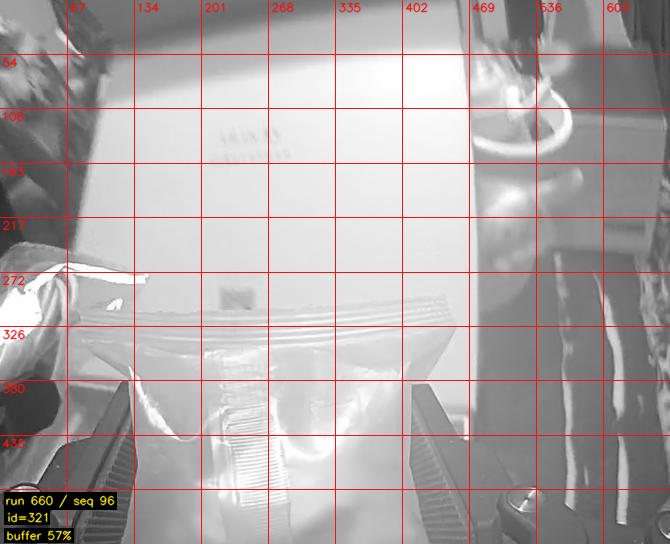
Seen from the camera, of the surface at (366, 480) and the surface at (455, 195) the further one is the surface at (455, 195).
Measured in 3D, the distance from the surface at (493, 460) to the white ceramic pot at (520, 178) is 20 centimeters.
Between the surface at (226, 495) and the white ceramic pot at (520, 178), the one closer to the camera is the surface at (226, 495).
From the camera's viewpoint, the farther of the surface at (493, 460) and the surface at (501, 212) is the surface at (501, 212).
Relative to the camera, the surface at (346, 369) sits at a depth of 12 centimeters.
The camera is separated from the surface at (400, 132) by 25 centimeters.
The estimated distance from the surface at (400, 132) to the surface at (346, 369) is 16 centimeters.
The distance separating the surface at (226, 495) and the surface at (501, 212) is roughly 21 centimeters.
